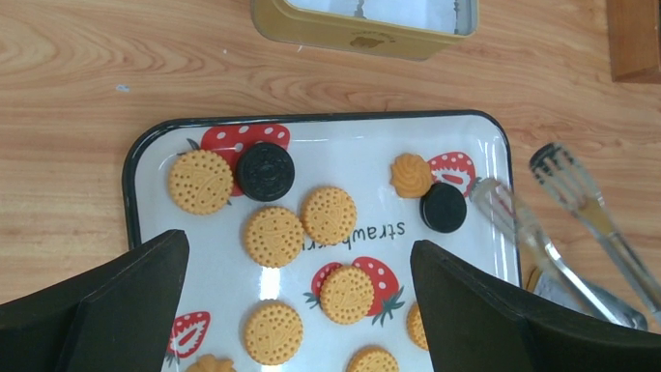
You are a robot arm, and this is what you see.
### Suppose a sheet of paper hides the photo's right half. Would most of the golden cookie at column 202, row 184 be hidden?
no

### Sorting detections by x descending, would the golden cookie come before or after an object sitting exactly at the image centre?
after

